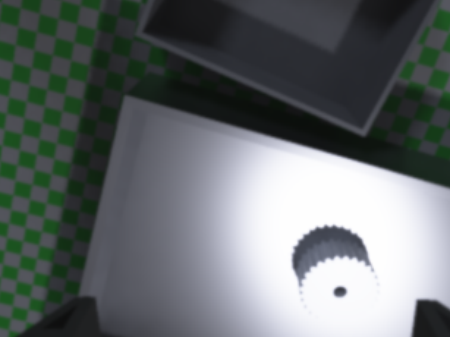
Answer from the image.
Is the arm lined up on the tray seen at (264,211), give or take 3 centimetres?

no

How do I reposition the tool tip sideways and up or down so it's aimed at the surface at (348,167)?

right by 4.1 centimetres, up by 0.0 centimetres

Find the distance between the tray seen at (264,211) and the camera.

approx. 25.4 centimetres

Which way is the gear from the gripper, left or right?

right

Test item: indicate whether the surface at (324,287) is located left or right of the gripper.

right

